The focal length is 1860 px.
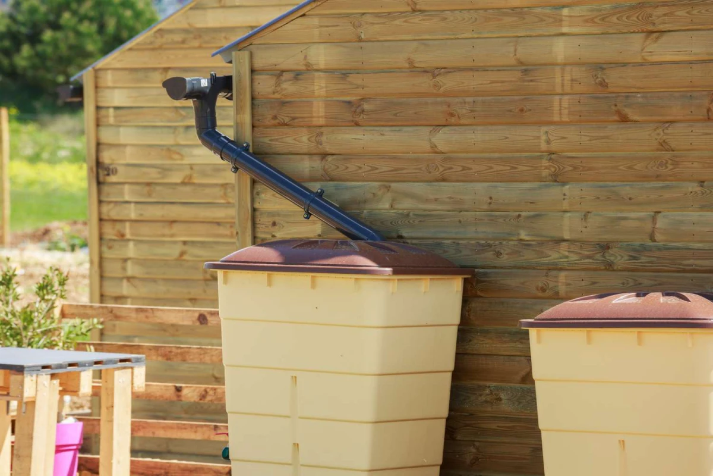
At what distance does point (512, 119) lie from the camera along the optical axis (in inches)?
385

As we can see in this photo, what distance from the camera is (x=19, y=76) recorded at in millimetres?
52375

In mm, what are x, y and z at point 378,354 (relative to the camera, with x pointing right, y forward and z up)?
(105, 8789, -548)

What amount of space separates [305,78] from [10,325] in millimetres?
2864

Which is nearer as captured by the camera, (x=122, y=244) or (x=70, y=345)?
(x=70, y=345)

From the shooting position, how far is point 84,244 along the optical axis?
30391mm

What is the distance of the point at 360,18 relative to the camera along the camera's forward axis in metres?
10.2

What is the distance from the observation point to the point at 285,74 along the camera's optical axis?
10.5m

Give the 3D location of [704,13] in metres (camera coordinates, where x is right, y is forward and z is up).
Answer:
(1.72, 9.20, 1.10)

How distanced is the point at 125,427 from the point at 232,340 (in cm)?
81

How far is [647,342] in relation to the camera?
773cm

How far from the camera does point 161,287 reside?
15680 millimetres

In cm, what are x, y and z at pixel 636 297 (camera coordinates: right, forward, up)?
(121, 806, -26)

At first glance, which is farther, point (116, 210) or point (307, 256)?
point (116, 210)

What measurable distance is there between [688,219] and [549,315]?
1.47 meters

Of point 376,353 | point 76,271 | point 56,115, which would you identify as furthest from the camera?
point 56,115

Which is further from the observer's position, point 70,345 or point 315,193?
point 70,345

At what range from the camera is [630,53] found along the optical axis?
371 inches

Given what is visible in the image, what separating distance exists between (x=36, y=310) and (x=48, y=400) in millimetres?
3556

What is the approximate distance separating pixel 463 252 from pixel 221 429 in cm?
236

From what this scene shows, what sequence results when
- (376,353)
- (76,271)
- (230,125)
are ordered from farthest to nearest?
(76,271) → (230,125) → (376,353)

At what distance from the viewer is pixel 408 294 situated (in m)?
8.96

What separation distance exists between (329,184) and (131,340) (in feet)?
17.8
